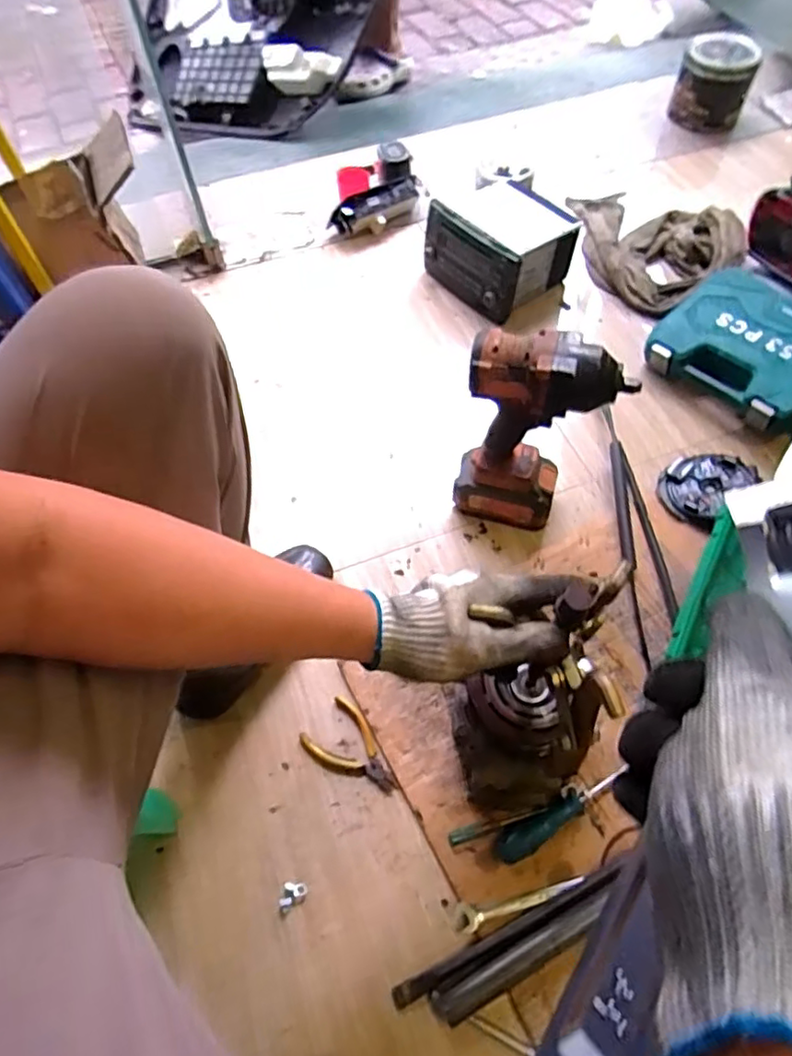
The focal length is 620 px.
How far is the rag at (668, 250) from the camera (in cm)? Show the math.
Opposite edges: (565, 203), (744, 226)
Physical size across the view ~ 33.2 cm
Size in the image = sqrt((744 - 565)**2 + (226 - 203)**2) = 180 px
Distance from the camera = focal length * physical size / size in the image = 620 * 33.2 / 180 = 114.4 cm
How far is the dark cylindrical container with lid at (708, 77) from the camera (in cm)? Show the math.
Opposite edges: (734, 32), (692, 132)
Physical size across the view ~ 24.3 cm
Size in the image = sqrt((734 - 692)**2 + (132 - 32)**2) = 108 px
Distance from the camera = focal length * physical size / size in the image = 620 * 24.3 / 108 = 139.5 cm
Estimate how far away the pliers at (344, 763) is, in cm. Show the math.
Opposite edges: (336, 696), (389, 793)
Physical size across the view ~ 12.4 cm
Size in the image = sqrt((389 - 336)**2 + (793 - 696)**2) = 111 px
Distance from the camera = focal length * physical size / size in the image = 620 * 12.4 / 111 = 69.3 cm
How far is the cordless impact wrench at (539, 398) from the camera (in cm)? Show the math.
Opposite edges: (541, 329), (541, 529)
Physical size across the view ~ 24.1 cm
Size in the image = 529 - 329 = 200 px
Distance from the camera = focal length * physical size / size in the image = 620 * 24.1 / 200 = 74.7 cm
